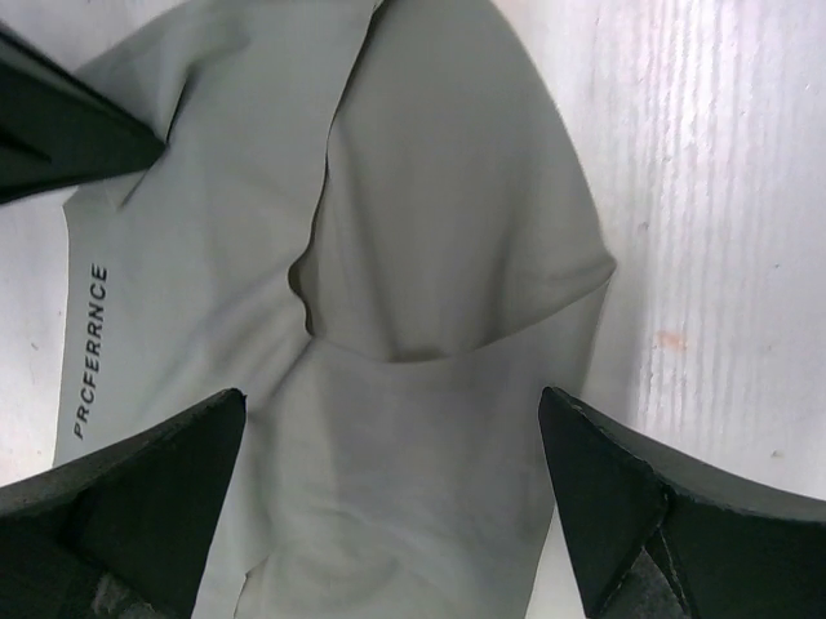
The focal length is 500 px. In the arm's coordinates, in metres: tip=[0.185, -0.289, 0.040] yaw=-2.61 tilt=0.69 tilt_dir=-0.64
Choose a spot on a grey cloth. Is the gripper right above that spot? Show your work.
Grey cloth: at (374, 192)
Going straight down, the gripper lands at: (422, 366)
Error right in the picture ≈ -0.017 m
Error up in the picture ≈ 0.059 m
Picture right, in the arm's axes = (cos(yaw), sin(yaw)) = (cos(-2.61), sin(-2.61)) = (-0.862, -0.507)
Picture up, in the arm's axes = (-sin(yaw), cos(yaw)) = (0.507, -0.862)
Move = error right × picture right + error up × picture up = -0.017 × (-0.862, -0.507) + 0.059 × (0.507, -0.862) = (0.045, -0.042) m
Target = tip + move = (0.185, -0.289) + (0.045, -0.042) = (0.230, -0.331) m
Length of the move = √(0.045² + (-0.042)²) = 0.062 m
Lined up (within 0.02 m)? 0.062 ≥ 0.02, so no
